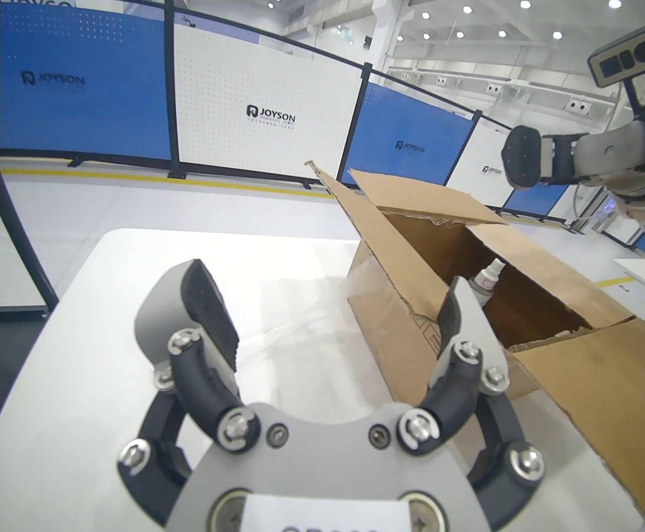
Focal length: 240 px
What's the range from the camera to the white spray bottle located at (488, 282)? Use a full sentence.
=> The white spray bottle located at (488, 282) is at a depth of 34.0 cm.
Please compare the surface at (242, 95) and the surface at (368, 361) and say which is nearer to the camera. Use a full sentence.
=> Looking at the surface at (242, 95) and the surface at (368, 361), what sits nearer the lens is the surface at (368, 361).
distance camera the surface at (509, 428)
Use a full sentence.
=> Relative to the camera, the surface at (509, 428) sits at a depth of 6.8 cm.
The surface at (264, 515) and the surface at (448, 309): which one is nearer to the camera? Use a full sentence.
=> Between the surface at (264, 515) and the surface at (448, 309), the one that comes first in depth is the surface at (264, 515).
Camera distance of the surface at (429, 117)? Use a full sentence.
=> By my estimate, the surface at (429, 117) is 243.3 cm from the camera.
